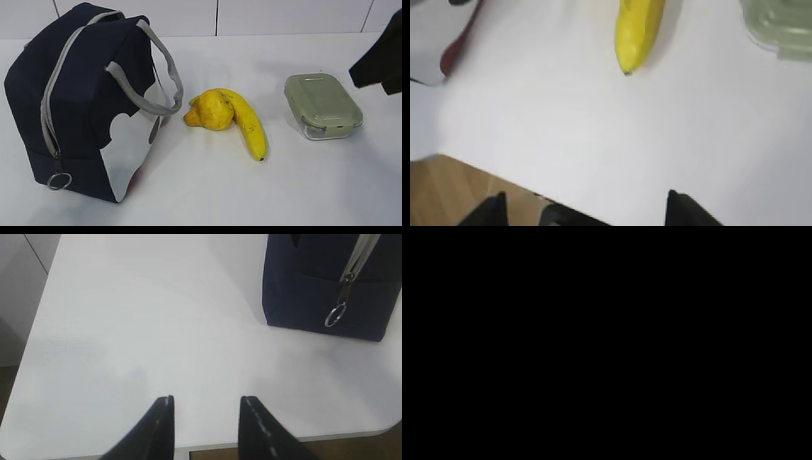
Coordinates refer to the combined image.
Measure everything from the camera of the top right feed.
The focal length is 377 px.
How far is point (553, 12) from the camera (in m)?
0.376
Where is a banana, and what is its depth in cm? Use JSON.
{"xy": [639, 12], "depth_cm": 30.1}
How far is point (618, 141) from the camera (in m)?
0.350
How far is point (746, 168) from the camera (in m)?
0.306
